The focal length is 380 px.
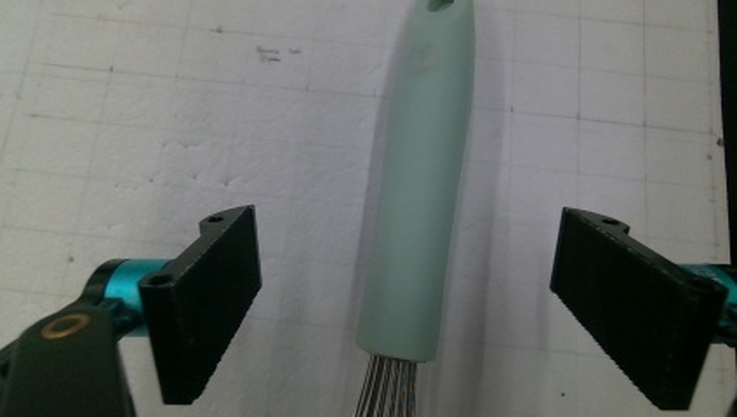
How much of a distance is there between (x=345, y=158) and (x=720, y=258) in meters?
0.131

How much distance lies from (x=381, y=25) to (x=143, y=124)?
0.302ft

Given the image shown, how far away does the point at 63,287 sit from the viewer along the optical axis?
4.84 inches

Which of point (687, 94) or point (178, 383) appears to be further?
point (687, 94)

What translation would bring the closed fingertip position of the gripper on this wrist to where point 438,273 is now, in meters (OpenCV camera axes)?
(0.010, 0.011, -0.010)

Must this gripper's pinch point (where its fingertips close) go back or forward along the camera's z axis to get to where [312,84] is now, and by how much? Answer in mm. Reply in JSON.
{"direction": "forward", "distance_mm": 20}

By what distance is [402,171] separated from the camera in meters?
0.109

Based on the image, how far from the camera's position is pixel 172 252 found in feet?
0.410

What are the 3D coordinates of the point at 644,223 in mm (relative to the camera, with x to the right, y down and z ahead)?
(94, 5, 127)

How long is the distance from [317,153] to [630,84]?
0.115 metres

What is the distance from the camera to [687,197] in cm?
12.9

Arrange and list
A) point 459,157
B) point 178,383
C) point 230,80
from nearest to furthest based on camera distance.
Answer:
point 178,383 < point 459,157 < point 230,80

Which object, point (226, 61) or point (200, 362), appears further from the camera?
point (226, 61)

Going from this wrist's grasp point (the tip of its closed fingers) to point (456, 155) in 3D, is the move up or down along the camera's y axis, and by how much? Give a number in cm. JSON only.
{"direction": "up", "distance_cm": 2.3}

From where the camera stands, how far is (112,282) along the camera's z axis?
7.0 cm

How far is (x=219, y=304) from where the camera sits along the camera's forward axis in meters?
0.079

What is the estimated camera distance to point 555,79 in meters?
0.135

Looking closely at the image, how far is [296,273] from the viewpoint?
124 millimetres

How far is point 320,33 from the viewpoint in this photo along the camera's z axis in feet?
0.449

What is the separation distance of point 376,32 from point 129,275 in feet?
0.368

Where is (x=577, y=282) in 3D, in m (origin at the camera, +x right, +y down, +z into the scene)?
(0.049, 0.017, 0.088)

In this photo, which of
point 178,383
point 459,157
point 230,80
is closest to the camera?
point 178,383

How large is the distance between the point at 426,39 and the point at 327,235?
70mm

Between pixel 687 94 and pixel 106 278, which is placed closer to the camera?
pixel 106 278

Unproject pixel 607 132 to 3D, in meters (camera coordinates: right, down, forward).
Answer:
(0.084, -0.027, 0.132)

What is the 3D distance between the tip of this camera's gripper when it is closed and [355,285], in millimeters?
25
